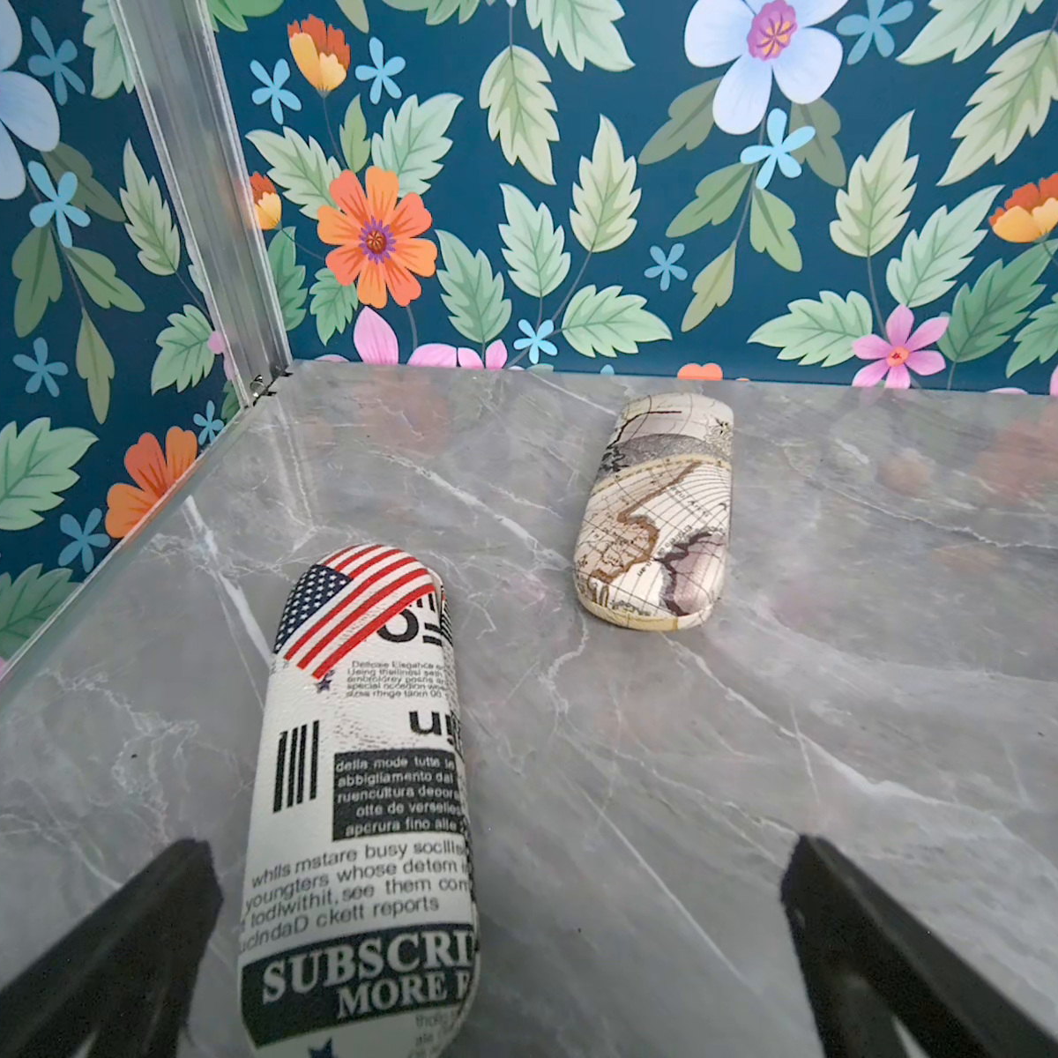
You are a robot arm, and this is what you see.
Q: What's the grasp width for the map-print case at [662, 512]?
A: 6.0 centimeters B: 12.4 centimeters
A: A
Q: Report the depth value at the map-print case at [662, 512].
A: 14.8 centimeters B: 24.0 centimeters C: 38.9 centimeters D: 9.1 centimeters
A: B
